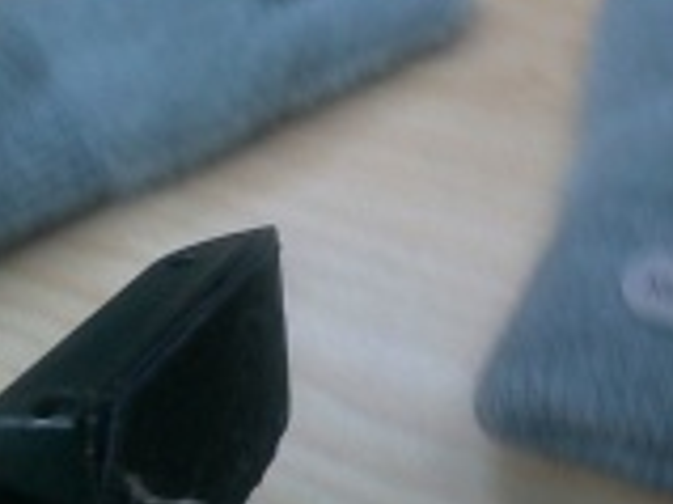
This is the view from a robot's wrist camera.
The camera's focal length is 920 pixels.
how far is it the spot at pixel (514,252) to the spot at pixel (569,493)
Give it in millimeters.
The distance is about 66 millimeters.
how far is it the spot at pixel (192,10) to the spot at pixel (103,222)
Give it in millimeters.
The distance is about 62 millimeters.
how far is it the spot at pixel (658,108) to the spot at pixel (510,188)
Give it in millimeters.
The distance is about 50 millimeters.
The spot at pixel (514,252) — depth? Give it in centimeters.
Somewhere near 23.5 centimeters.
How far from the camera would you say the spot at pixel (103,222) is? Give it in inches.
Roughly 10.5 inches.
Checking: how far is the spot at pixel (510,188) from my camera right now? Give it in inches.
About 9.7 inches.
